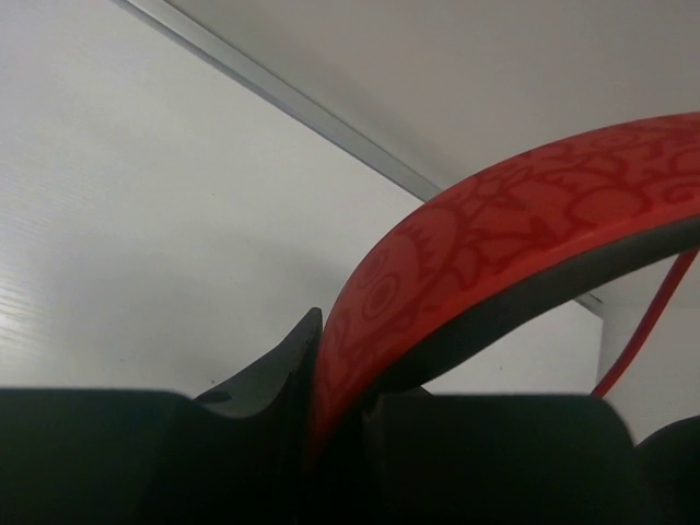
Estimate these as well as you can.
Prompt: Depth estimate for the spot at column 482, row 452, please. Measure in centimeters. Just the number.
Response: 3.4

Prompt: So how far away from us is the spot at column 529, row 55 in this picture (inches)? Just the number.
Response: 12.8

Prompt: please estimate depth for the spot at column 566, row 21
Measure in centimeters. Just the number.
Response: 29.1

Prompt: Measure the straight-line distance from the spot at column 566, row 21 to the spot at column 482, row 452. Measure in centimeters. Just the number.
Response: 34.4

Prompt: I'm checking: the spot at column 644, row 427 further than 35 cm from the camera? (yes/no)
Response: Yes

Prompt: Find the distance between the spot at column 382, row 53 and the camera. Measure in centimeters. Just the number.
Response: 37.1

